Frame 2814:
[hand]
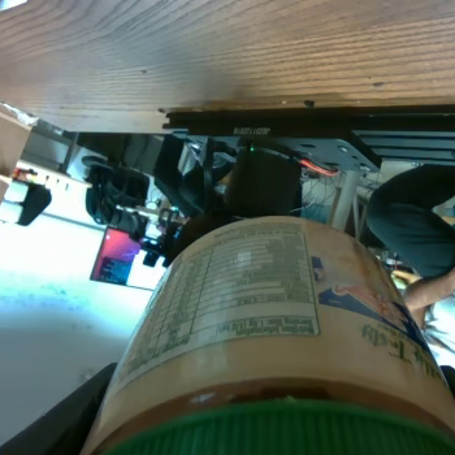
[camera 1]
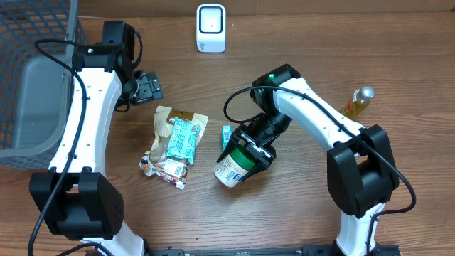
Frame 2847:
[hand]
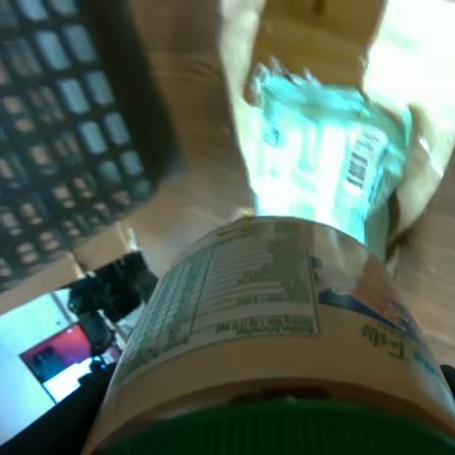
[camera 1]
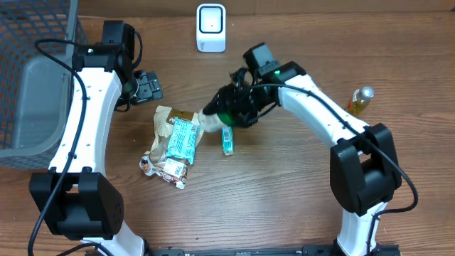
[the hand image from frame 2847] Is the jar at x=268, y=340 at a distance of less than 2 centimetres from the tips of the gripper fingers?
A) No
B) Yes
A) No
